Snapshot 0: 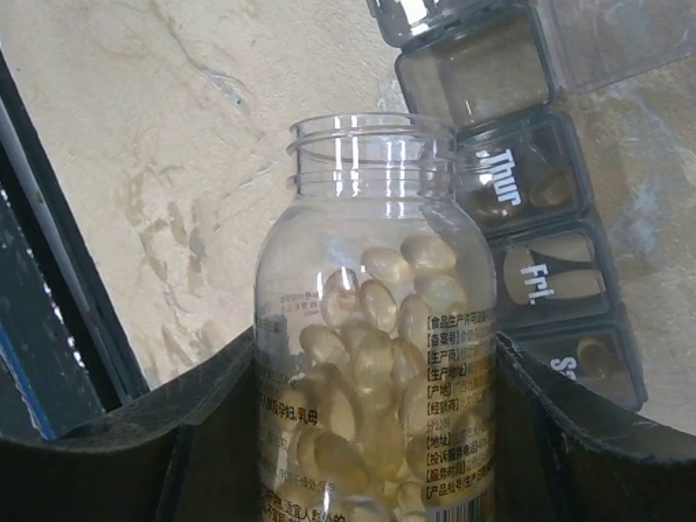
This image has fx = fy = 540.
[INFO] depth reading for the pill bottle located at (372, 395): 9.7 cm
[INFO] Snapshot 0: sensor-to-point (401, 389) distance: 9.7 cm
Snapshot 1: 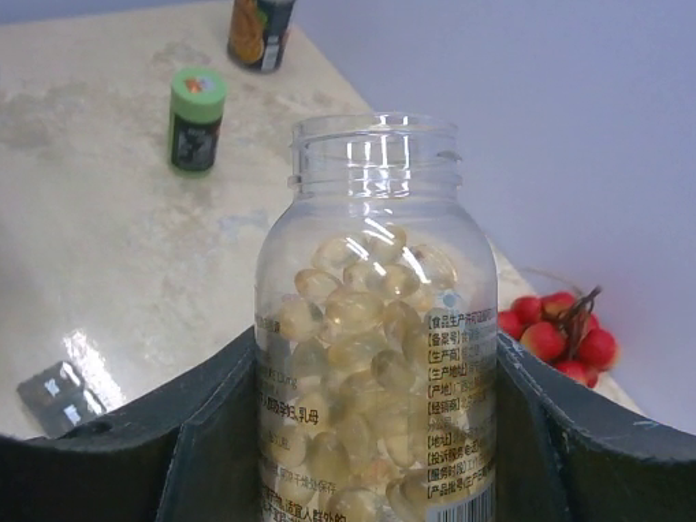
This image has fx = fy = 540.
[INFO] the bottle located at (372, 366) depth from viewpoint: 9.3 cm
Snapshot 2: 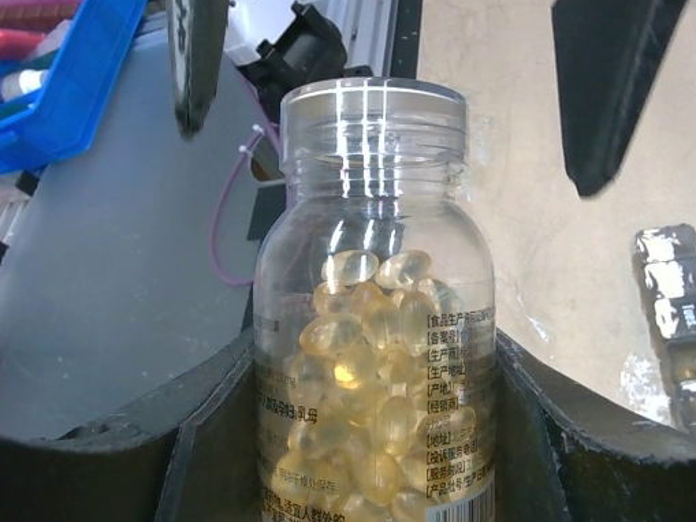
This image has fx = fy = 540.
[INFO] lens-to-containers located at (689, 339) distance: 33.3 cm
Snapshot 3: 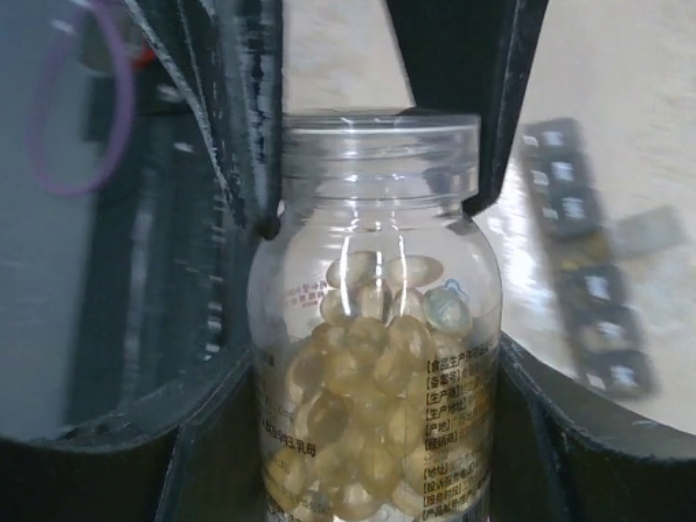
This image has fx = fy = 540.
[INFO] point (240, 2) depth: 7.5 cm
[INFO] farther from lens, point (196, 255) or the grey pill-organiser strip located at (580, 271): point (196, 255)
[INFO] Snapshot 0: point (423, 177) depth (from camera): 10.5 cm
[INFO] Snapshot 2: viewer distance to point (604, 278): 39.8 cm
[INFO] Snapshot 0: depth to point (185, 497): 7.3 cm
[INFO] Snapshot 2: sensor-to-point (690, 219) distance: 39.1 cm
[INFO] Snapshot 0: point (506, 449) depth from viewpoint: 10.4 cm
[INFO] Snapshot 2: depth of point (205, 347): 51.5 cm
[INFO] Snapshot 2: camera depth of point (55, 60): 71.3 cm
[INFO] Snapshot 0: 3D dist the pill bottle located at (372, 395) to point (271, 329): 2.5 cm
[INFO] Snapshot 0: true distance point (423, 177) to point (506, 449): 5.6 cm
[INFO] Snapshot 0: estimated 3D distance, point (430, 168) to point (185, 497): 7.1 cm
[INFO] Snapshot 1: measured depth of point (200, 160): 56.5 cm
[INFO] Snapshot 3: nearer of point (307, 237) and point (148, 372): point (307, 237)
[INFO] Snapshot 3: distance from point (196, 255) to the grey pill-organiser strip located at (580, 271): 28.1 cm
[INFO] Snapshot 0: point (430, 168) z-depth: 10.5 cm
